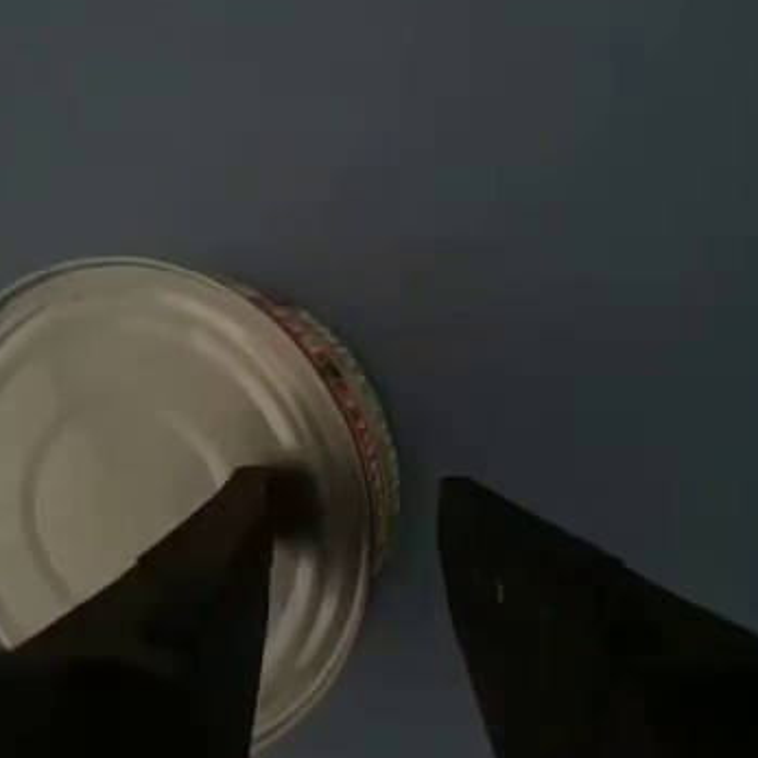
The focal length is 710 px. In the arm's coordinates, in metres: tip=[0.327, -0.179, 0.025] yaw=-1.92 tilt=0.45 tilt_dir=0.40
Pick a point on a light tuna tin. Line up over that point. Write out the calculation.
Light tuna tin: at (154, 462)
Spot straight below the gripper: (365, 513)
Offset right in the image ≈ -0.036 m
Offset up in the image ≈ 0.007 m
Image right, in the arm's axes = (cos(yaw), sin(yaw)) = (cos(-1.92), sin(-1.92)) = (-0.342, -0.940)
Image up, in the arm's axes = (-sin(yaw), cos(yaw)) = (0.940, -0.342)
Move = offset right × image right + offset up × image up = -0.036 × (-0.342, -0.940) + 0.007 × (0.940, -0.342) = (0.019, 0.031) m
Goal = tip + move = (0.327, -0.179) + (0.019, 0.031) = (0.346, -0.148) m
Length of the move = √(0.019² + 0.031²) = 0.036 m
Already lined up (within 0.02 m)? 0.036 ≥ 0.02, so no
